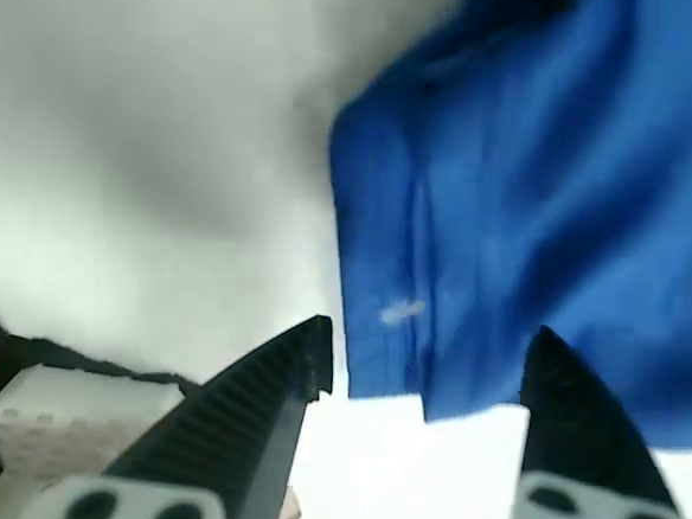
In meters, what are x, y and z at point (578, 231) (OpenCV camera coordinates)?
(0.059, -0.007, 0.134)

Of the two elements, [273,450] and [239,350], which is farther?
[239,350]

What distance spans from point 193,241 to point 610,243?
111 millimetres

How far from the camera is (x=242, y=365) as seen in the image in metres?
0.112

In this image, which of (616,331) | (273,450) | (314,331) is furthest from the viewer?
(616,331)

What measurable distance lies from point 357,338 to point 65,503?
9.2 centimetres

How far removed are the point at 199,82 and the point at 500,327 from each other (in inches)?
4.04

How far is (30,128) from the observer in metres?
0.141

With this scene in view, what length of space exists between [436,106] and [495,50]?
0.017 meters

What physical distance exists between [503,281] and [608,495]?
7.5 centimetres

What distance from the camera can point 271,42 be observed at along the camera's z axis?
4.84 inches

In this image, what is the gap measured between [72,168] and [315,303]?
7.4cm

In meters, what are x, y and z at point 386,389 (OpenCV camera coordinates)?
(0.013, 0.040, 0.163)

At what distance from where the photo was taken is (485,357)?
0.508 ft

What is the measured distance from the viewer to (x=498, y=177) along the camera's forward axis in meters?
0.131

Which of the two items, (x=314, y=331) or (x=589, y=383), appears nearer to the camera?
(x=589, y=383)

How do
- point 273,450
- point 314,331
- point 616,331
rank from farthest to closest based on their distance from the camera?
point 616,331
point 314,331
point 273,450

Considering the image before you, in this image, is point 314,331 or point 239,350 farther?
point 239,350

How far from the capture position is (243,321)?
16.2cm

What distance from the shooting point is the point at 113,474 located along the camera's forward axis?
0.270 ft

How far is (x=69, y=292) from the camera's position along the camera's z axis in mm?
165

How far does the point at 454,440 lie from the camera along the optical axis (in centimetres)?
17.7

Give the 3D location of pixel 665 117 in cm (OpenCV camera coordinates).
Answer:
(7.1, -3.2, 11.8)
